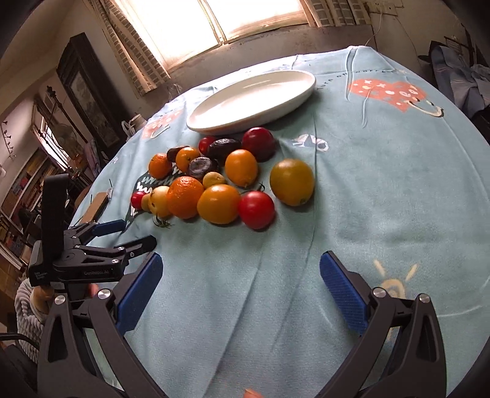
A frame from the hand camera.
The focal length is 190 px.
From the camera's view, which of right or left makes the statement 'the yellow-green fruit @ <291, 180> lies to the ___ of the orange fruit @ <184, 192>' true?
Answer: right
Tallying items from right to left across the image, does the orange fruit @ <184, 192> get tallied before the yellow-green fruit @ <291, 180>?
Answer: no
